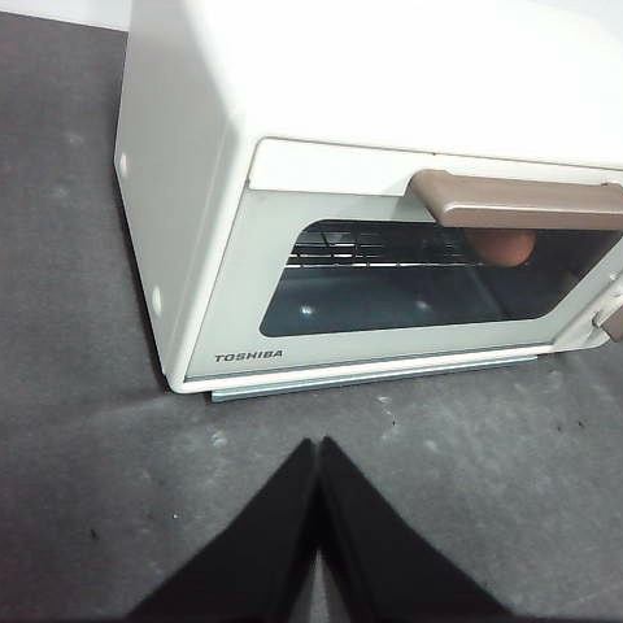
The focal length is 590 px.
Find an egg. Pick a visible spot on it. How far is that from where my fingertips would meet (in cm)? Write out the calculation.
Where the fingertips would meet: at (323, 453), depth ≈ 12.3 cm
Egg: at (500, 247), depth ≈ 32.4 cm
Ahead = object depth - fingertip depth = 32.4 - 12.3 = 20.1 cm
Right of the fingertips ≈ 9.9 cm
Down from the fingertips ≈ -6.5 cm
Straight-line distance = sqrt(ahead^2 + right^2 + down^2) = sqrt(20.1^2 + 9.9^2 + (-6.5)^2) = 23.3 cm
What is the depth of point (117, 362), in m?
0.360
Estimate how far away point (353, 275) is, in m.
0.451
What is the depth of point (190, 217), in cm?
26.6
